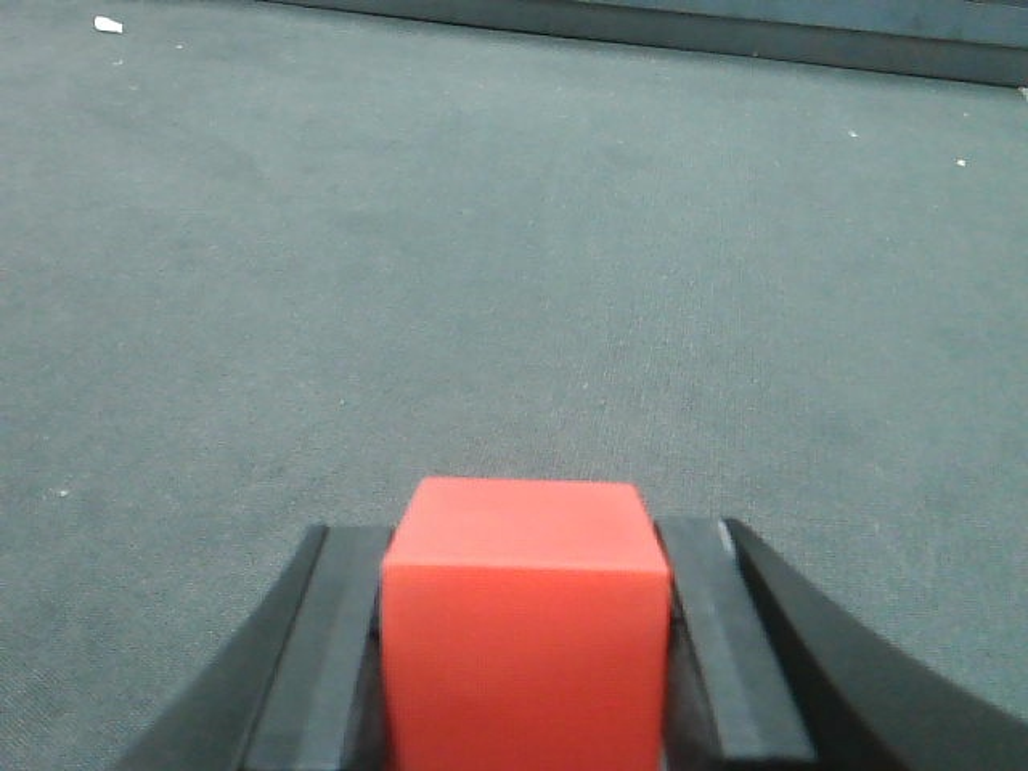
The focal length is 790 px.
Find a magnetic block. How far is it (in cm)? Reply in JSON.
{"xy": [526, 590], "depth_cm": 9.3}
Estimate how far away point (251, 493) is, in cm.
39.6
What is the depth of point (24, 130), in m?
0.698
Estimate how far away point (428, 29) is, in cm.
92.3
